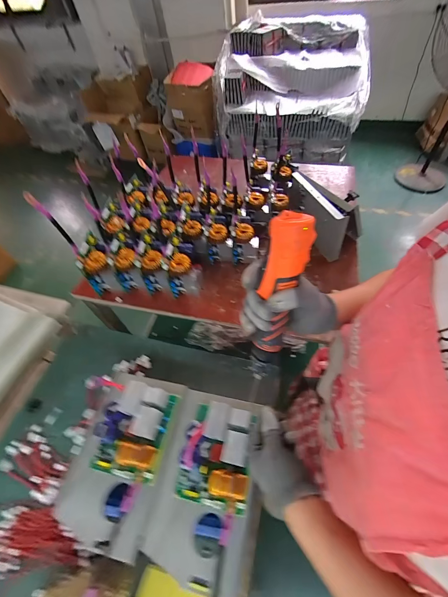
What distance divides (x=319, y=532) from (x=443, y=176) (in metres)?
2.685

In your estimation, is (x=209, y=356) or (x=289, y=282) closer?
(x=289, y=282)

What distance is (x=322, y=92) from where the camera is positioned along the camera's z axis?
1838 mm

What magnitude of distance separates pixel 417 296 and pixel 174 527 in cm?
51.0

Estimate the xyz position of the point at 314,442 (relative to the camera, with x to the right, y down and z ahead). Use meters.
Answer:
(0.139, 0.215, 0.411)

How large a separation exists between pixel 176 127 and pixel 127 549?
100.78 inches

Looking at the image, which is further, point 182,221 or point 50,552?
point 182,221

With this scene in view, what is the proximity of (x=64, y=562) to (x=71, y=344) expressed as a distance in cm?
44.3

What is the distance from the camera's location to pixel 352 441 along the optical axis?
0.249 meters

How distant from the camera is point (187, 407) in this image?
0.567m

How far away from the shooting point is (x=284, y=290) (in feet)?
0.984

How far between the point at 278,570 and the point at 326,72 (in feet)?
9.581

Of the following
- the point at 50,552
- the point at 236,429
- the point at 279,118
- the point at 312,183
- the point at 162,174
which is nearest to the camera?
the point at 236,429

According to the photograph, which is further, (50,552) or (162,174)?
(162,174)

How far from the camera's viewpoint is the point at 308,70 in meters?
1.853

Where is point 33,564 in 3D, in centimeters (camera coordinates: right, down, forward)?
(-33.4, 46.7, 53.5)

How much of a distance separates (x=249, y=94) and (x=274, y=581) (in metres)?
2.808

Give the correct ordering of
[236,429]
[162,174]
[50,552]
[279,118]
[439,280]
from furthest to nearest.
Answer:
[279,118]
[162,174]
[50,552]
[236,429]
[439,280]

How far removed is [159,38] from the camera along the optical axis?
6.608ft

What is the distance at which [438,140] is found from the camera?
1981 millimetres

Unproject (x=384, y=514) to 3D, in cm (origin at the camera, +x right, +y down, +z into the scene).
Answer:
(11.6, 15.2, 19.4)

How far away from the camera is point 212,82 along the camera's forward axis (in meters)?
1.927

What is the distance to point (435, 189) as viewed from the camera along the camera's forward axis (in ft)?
6.666
